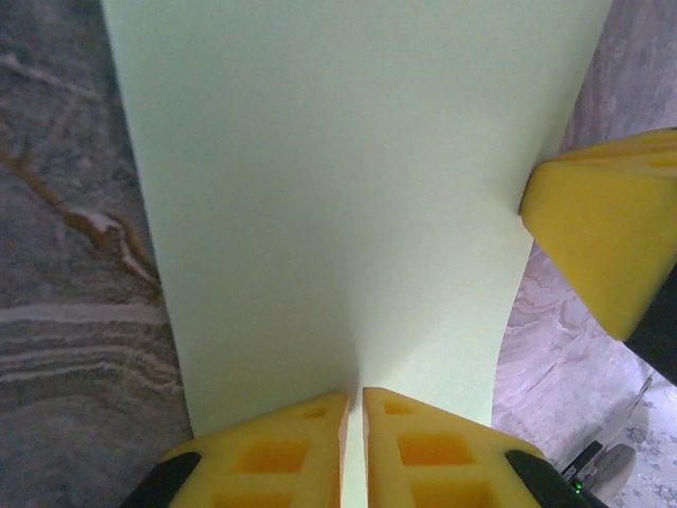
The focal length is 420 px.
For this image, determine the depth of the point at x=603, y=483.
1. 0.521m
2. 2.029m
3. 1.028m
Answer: 1
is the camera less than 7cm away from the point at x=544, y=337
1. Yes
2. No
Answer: 2
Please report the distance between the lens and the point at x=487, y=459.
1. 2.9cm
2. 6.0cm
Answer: 2
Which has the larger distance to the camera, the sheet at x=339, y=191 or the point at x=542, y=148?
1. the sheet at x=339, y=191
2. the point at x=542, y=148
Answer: 2
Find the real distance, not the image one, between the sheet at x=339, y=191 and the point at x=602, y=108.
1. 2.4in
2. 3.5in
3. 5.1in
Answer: 2
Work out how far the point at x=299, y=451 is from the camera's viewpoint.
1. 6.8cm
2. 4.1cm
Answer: 1
